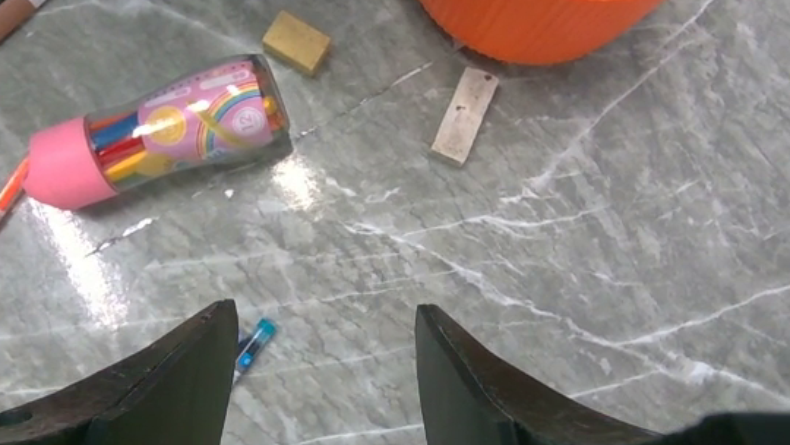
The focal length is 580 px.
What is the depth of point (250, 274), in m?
0.313
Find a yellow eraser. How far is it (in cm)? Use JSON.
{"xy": [291, 38], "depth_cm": 31.6}
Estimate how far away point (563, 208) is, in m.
0.329
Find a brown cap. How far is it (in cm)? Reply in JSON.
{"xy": [18, 9], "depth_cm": 31.0}
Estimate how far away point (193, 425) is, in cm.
10.9
